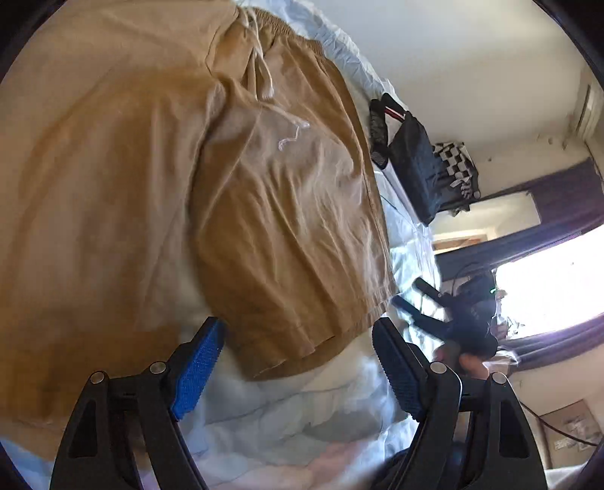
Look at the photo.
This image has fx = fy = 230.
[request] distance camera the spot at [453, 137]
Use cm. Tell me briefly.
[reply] The spot at [453, 137] is at a depth of 131.2cm.
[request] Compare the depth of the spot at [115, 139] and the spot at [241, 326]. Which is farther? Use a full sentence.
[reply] From the camera's viewpoint, the farther of the spot at [115, 139] and the spot at [241, 326] is the spot at [241, 326].
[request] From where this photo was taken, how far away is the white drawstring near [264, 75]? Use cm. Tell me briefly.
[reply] The white drawstring near [264, 75] sits 17.2cm from the camera.
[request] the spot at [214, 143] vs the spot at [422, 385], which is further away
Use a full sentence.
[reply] Out of the spot at [214, 143] and the spot at [422, 385], the one further from the camera is the spot at [214, 143].
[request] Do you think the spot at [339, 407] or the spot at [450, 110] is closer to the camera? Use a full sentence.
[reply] Depth-wise, of the spot at [339, 407] and the spot at [450, 110], the nearer is the spot at [339, 407].
